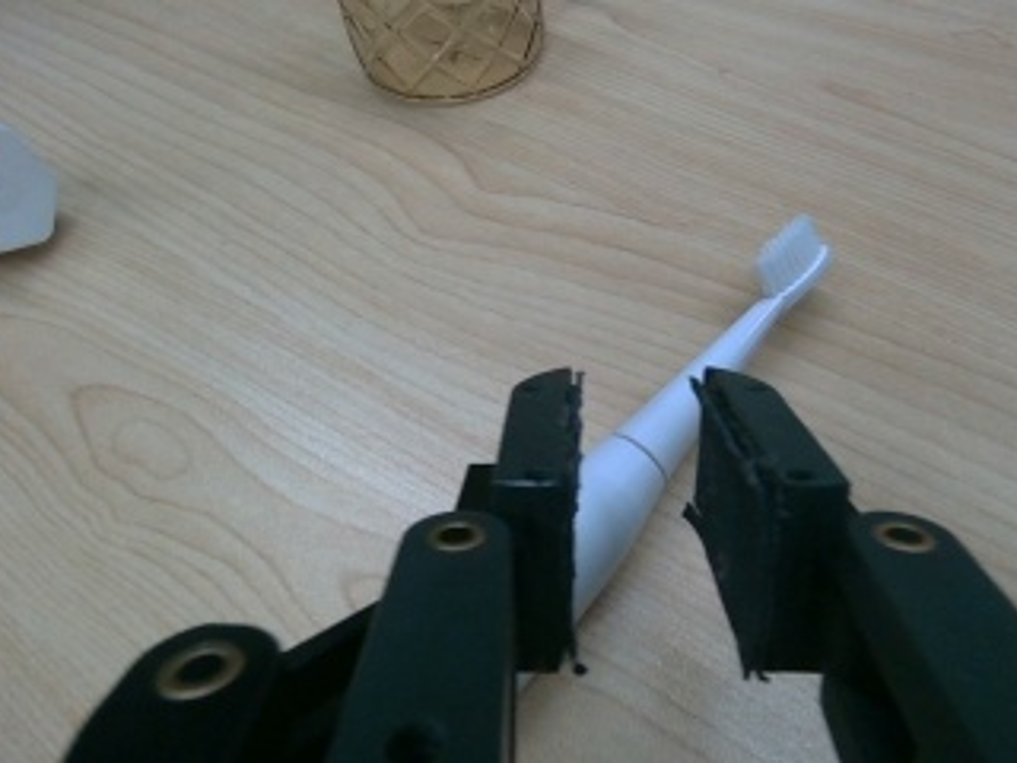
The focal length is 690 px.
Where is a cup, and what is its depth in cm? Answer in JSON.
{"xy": [446, 52], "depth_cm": 23.4}
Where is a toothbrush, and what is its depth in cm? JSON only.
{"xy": [630, 462], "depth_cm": 14.6}
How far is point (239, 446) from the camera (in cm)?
17.1
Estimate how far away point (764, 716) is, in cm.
13.2
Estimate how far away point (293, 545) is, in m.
0.155
